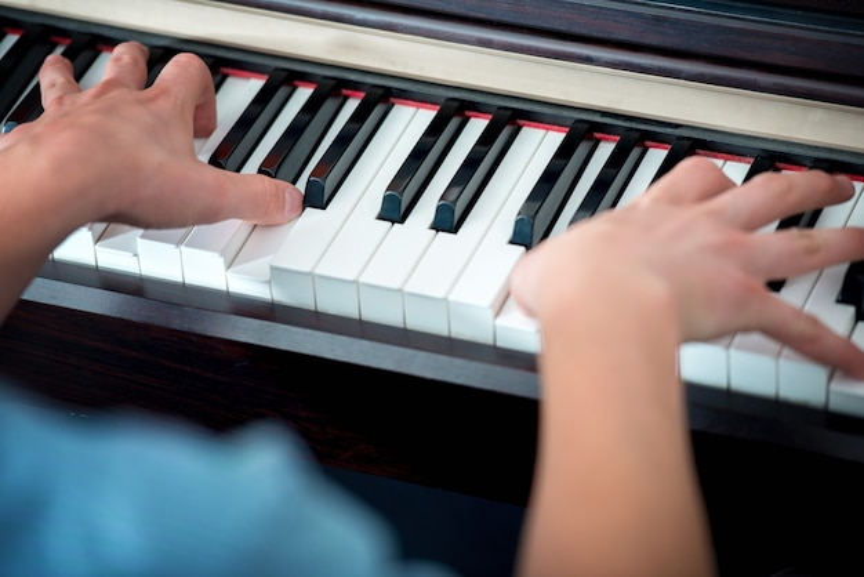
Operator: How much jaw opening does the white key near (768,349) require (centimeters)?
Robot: approx. 2.2 centimeters
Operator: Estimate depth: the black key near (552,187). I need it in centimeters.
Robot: approx. 122.4 centimeters
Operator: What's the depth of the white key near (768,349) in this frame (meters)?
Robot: approx. 1.120 meters
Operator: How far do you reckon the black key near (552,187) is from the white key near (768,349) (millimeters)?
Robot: approx. 170 millimeters
